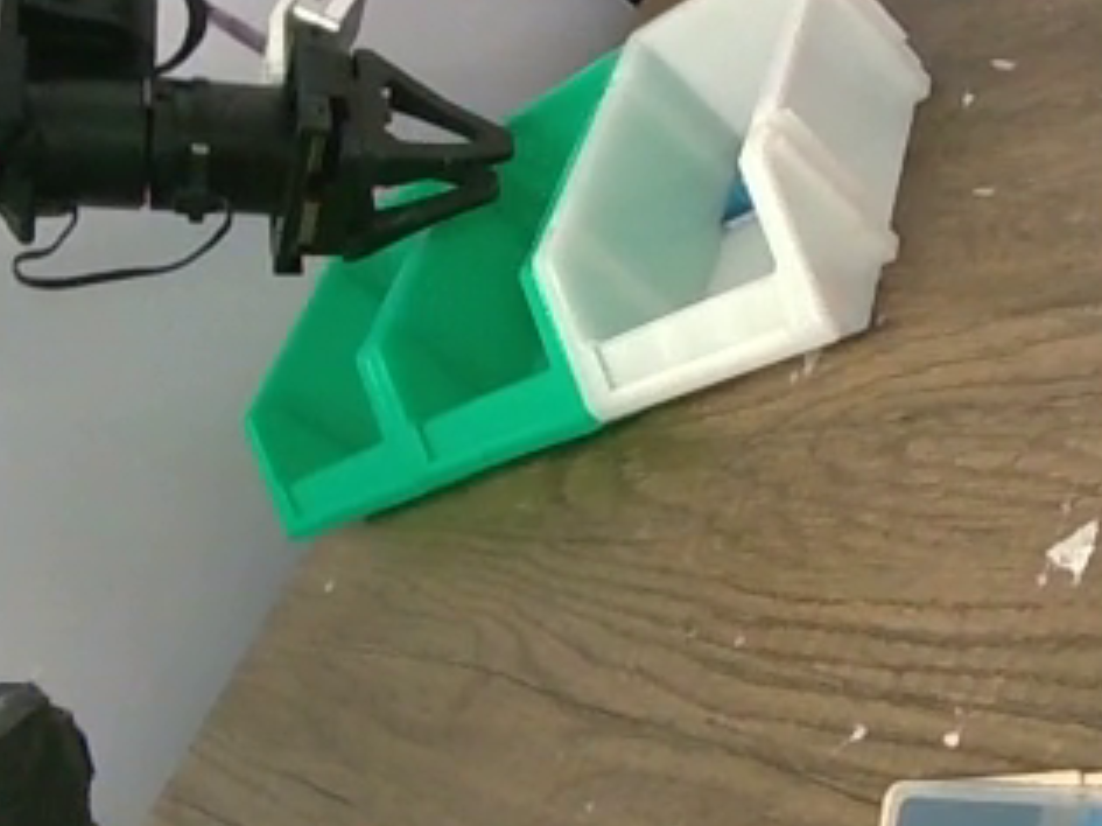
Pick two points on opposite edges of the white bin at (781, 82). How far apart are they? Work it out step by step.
Real size ≈ 18.0 cm
Edges: (543, 300), (925, 74)
Size in the image = √((925 - 543)² + (300 - 74)²) = 444 px
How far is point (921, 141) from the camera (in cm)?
54.5
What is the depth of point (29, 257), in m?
0.72
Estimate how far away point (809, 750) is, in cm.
38.5
